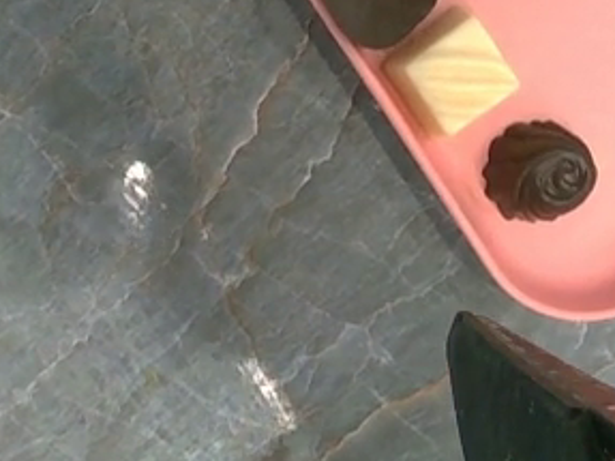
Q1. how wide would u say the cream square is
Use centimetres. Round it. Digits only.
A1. 3

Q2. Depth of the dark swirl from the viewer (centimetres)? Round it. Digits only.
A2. 22

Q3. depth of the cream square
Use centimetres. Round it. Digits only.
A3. 22

